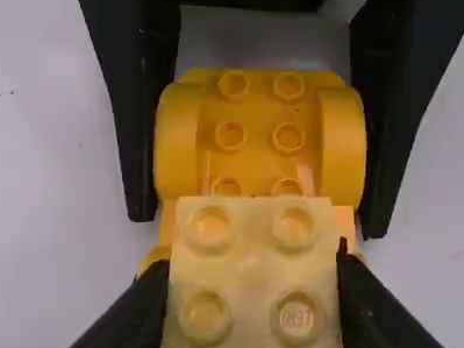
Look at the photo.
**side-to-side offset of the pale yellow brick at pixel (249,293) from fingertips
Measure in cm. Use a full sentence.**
The sideways correction needed to align the end effector with the pale yellow brick at pixel (249,293) is 0.1 centimetres to the left.

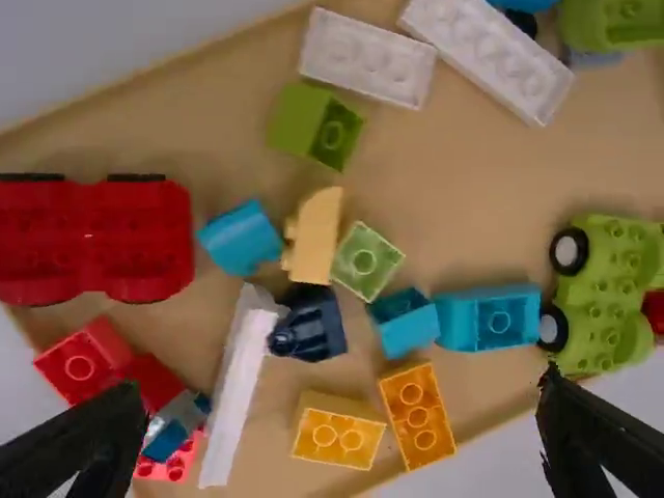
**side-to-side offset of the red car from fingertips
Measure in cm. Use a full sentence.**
The sideways correction needed to align the end effector with the red car is 11.4 centimetres to the left.

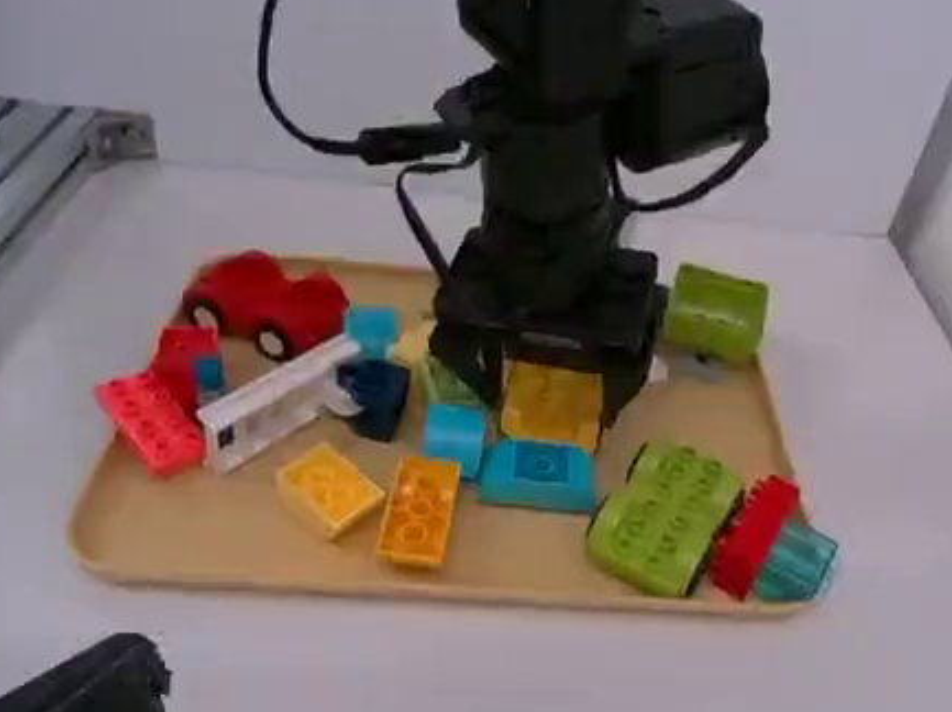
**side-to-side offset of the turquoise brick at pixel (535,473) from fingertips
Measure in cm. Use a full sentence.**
The sideways correction needed to align the end effector with the turquoise brick at pixel (535,473) is 2.2 centimetres to the left.

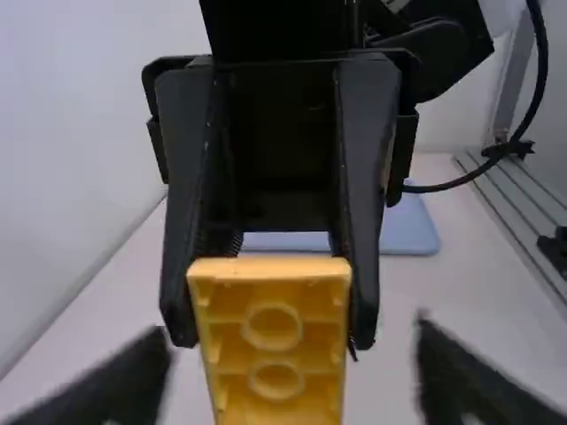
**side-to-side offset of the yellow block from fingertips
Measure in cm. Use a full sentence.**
The sideways correction needed to align the end effector with the yellow block is 0.5 centimetres to the left.

